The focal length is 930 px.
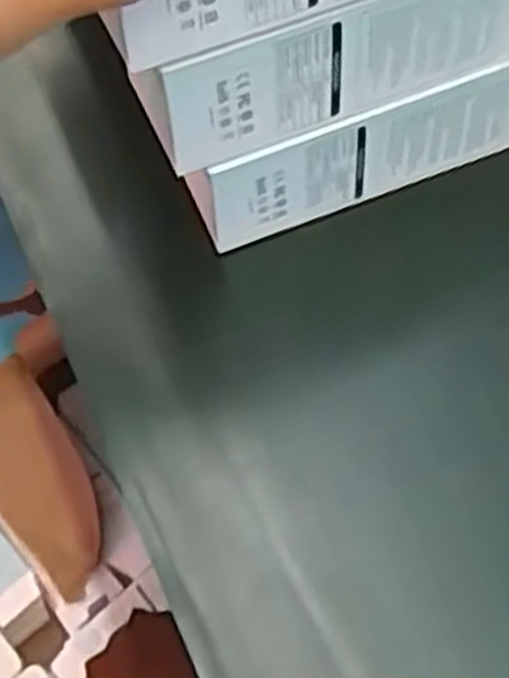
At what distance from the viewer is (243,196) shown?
15.19 inches

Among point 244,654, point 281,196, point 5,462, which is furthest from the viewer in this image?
point 5,462

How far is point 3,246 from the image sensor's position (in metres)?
1.31

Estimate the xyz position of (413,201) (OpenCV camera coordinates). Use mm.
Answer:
(74, -65, 428)

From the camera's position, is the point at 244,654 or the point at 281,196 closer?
the point at 244,654

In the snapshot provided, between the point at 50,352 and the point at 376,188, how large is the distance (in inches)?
28.37

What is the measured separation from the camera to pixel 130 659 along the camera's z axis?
2.798 feet

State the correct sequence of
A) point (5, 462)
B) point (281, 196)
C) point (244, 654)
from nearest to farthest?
point (244, 654) → point (281, 196) → point (5, 462)

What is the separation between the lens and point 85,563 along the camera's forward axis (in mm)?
1040

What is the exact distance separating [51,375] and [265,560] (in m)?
0.77

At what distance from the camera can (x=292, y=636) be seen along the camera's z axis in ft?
1.16

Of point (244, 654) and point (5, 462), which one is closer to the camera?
point (244, 654)

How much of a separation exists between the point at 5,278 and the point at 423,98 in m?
1.03

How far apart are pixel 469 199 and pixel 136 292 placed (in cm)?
15.9

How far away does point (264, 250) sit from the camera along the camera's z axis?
421 millimetres

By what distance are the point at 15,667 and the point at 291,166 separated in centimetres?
77.5

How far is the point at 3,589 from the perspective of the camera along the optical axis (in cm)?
103.7

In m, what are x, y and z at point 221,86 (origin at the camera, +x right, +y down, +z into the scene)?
(-0.012, -0.091, 0.329)

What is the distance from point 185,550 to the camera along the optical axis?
14.22 inches

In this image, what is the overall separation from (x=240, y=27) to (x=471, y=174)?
16.8cm

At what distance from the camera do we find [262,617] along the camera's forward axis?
356 mm

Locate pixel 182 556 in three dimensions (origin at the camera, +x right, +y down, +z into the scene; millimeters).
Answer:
(-26, 78, 360)
